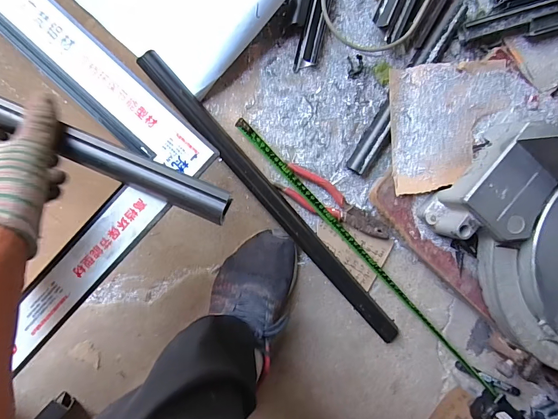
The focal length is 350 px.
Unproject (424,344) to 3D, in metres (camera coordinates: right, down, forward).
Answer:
(0.246, 0.227, 0.608)

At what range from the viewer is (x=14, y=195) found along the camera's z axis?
0.910 ft

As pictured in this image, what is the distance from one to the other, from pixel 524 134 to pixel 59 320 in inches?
23.25

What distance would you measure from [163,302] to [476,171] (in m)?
0.499

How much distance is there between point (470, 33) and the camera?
0.534 meters

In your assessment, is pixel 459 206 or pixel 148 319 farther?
pixel 148 319

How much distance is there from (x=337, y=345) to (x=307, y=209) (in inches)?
9.08

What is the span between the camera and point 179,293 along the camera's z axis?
0.551 metres

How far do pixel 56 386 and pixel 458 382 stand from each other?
661mm

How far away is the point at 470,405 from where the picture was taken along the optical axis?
2.035 feet

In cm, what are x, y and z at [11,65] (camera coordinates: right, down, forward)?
(-36.4, -19.5, 46.5)

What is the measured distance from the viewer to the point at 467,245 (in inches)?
21.96

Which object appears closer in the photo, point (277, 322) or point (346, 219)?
point (277, 322)

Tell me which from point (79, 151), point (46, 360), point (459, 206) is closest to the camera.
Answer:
point (79, 151)

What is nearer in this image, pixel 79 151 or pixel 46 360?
pixel 79 151

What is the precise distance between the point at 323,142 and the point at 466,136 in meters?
0.215

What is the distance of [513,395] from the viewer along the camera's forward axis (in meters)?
0.639

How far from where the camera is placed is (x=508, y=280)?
511 millimetres

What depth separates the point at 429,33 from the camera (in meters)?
0.534

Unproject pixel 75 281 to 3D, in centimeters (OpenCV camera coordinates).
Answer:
(-19.9, 7.0, 34.2)

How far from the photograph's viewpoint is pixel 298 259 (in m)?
0.558

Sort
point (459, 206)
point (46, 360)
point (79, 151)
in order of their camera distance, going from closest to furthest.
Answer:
1. point (79, 151)
2. point (459, 206)
3. point (46, 360)

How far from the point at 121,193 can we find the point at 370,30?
43.6 centimetres
